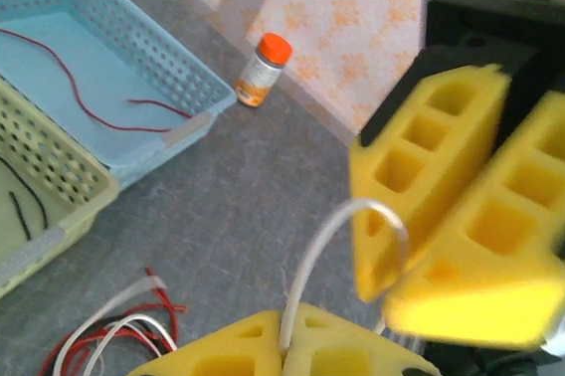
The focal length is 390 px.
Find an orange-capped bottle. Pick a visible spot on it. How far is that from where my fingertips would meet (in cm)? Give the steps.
Where the fingertips would meet: pixel (289, 325), depth ≈ 9.4 cm
Orange-capped bottle: pixel (273, 53), depth ≈ 56.8 cm
Forward = object depth − fingertip depth = 56.8 − 9.4 = 47.4 cm
Right of the fingertips ≈ -1.8 cm
Down from the fingertips ≈ -22.0 cm
Straight-line distance = √(forward² + right² + down²) = √(47.4² + (-1.8)² + (-22.0)²) = 52.3 cm
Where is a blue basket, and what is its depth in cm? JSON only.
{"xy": [122, 58], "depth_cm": 53.9}
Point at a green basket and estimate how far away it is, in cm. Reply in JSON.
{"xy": [72, 184], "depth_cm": 35.6}
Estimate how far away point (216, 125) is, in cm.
56.7
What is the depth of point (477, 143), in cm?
9.8
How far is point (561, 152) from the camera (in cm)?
8.8
